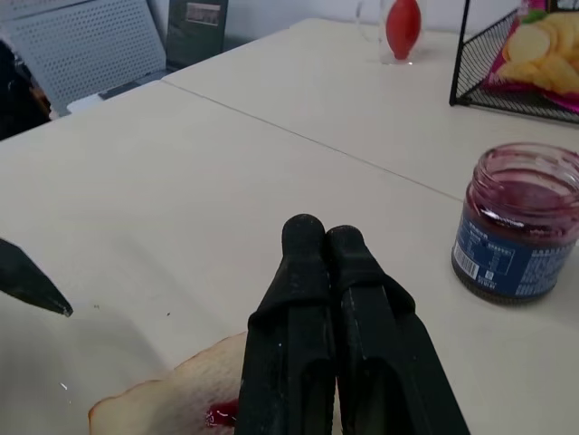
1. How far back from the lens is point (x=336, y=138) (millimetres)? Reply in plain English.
Point (x=336, y=138) sits 383 millimetres from the camera.
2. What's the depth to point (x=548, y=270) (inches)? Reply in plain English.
The range from the camera to point (x=548, y=270) is 7.2 inches.
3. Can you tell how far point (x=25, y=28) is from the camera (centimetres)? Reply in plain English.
Point (x=25, y=28) sits 113.7 centimetres from the camera.
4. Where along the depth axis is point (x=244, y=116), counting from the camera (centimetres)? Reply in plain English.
Point (x=244, y=116) has a depth from the camera of 46.2 centimetres.
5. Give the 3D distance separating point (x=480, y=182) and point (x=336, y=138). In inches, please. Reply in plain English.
The straight-line distance between point (x=480, y=182) and point (x=336, y=138) is 8.5 inches.
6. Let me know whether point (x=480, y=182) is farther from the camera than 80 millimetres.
Yes
